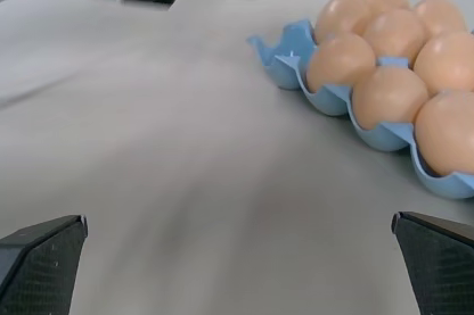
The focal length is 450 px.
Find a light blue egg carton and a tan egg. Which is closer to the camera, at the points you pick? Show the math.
Light blue egg carton: at (285, 61), depth ≈ 30.1 cm
Tan egg: at (465, 135), depth ≈ 22.5 cm
Compare the depths: 22.5 < 30.1
Closer: tan egg
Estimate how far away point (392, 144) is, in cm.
25.9
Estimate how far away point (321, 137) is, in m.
0.288
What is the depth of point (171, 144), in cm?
28.4
